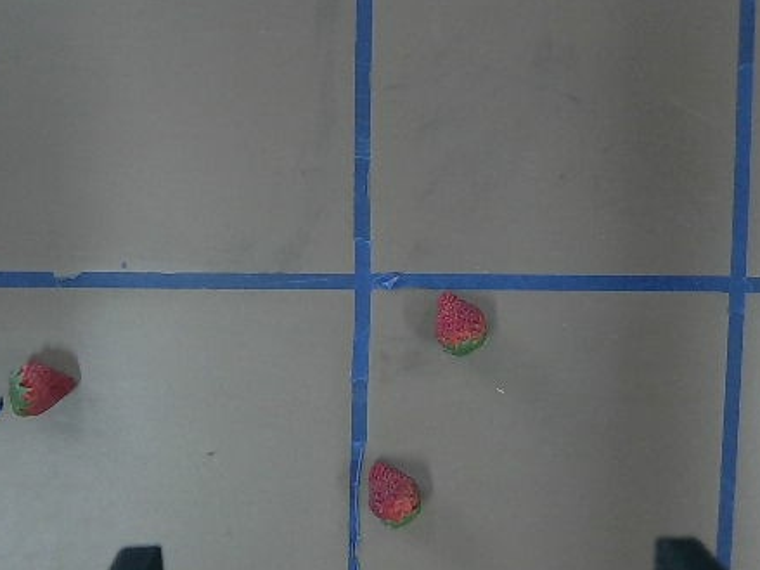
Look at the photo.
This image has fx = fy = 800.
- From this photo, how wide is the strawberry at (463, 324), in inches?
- 1.1 in
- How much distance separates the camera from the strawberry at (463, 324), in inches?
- 18.8 in
